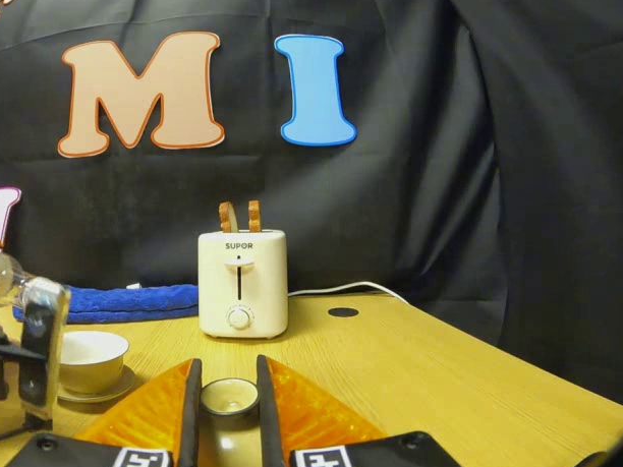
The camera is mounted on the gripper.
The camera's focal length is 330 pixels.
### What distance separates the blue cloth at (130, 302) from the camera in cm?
50.4 centimetres

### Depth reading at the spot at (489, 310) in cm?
67.6 centimetres

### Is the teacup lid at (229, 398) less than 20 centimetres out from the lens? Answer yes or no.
yes

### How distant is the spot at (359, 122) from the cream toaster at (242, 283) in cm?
50.8 centimetres

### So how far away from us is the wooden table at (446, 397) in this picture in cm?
26.0 centimetres

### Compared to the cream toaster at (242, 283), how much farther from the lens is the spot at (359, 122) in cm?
27.3 centimetres

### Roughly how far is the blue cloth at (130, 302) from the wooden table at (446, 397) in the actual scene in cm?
51.7 centimetres

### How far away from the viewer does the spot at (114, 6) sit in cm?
58.2 centimetres

